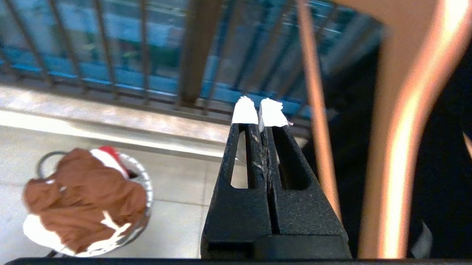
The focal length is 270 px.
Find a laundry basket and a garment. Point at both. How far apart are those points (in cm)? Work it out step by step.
Laundry basket: pixel (140, 177), depth ≈ 102.0 cm
Garment: pixel (87, 203), depth ≈ 82.4 cm
Gap across the image ≈ 10.6 cm
Depth gap = 102.0 - 82.4 = 19.6 cm
Straight-line distance = √(gap across the image² + depth gap²) = √(10.6² + 19.6²) = 22.3 cm
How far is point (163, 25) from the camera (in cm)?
83.6
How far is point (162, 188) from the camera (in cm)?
131.6
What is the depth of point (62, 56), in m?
0.999
